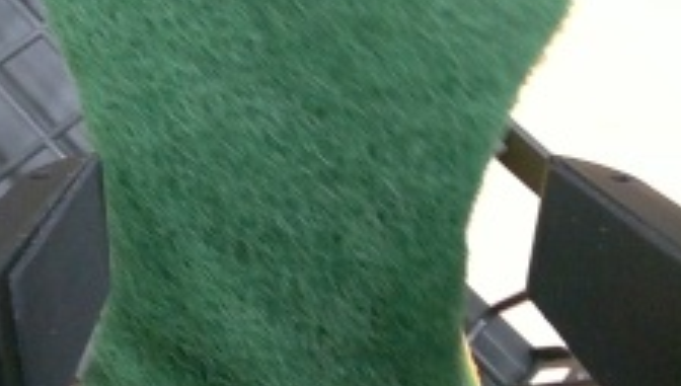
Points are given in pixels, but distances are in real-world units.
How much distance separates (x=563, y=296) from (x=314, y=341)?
0.04 meters

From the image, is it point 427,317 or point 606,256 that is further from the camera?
point 427,317

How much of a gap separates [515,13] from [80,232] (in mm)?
65

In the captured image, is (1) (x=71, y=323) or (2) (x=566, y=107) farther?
(2) (x=566, y=107)

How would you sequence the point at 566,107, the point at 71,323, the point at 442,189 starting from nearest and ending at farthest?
1. the point at 71,323
2. the point at 442,189
3. the point at 566,107

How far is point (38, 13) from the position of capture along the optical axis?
0.19 metres

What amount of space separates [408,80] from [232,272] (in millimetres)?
40

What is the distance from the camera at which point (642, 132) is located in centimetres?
25.0

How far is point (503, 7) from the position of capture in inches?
3.63

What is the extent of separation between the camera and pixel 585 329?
0.297 feet

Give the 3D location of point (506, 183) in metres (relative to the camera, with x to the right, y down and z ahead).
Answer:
(0.055, -0.003, 0.233)

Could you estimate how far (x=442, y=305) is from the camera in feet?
0.35

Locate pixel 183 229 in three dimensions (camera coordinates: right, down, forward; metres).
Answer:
(-0.025, 0.006, 0.103)

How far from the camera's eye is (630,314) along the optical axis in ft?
0.27

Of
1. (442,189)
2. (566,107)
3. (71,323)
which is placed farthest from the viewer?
(566,107)

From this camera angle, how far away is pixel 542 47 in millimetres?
95

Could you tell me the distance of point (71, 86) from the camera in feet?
0.61

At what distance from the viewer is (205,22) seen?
92 millimetres

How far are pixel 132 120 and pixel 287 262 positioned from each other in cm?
3.2

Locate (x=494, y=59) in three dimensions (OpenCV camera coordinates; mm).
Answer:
(21, -19, 94)

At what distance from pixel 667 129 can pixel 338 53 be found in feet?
0.65

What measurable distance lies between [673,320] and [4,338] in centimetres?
6.9

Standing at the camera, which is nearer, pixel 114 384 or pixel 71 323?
pixel 71 323
